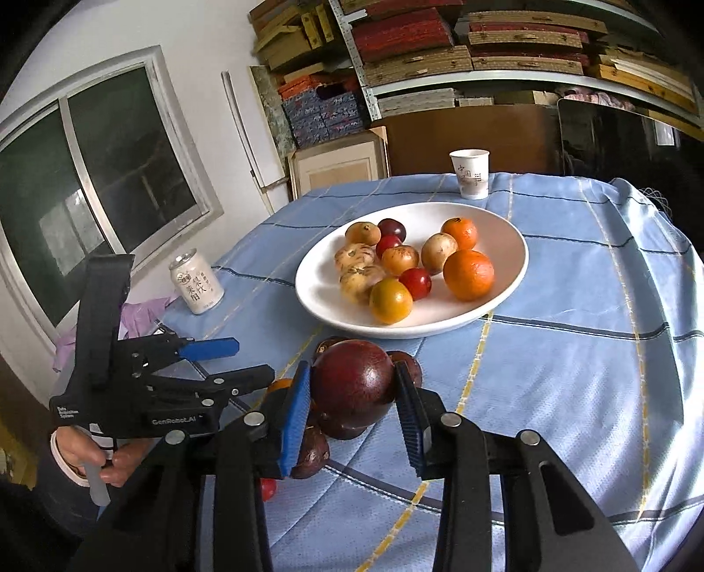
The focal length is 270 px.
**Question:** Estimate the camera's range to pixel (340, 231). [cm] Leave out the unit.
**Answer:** 37.5

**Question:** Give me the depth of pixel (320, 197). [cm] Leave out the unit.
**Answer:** 66.3

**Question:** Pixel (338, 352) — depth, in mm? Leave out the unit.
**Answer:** 115

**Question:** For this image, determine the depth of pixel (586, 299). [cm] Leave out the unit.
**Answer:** 19.5

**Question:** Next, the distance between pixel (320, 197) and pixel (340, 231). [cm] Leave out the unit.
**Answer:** 34.0

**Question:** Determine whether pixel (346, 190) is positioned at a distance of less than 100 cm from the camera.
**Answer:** yes

